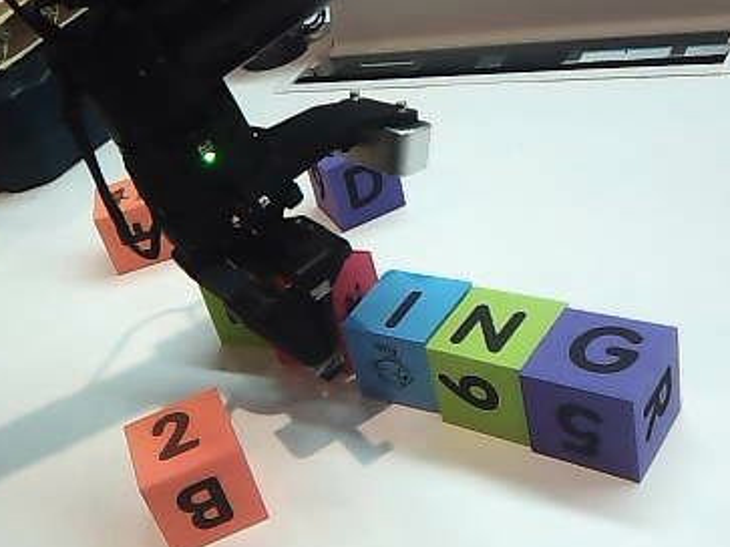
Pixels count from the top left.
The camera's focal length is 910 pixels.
Query: In a horizontally flipped copy of this image, which side of the purple block @ (602, 377) would the lime green cube @ (481, 346) be on, left or right?
Result: right
Query: If this photo were flipped horizontally, which side of the lime green cube @ (481, 346) would the purple block @ (602, 377) appear on, right or left?
Result: left
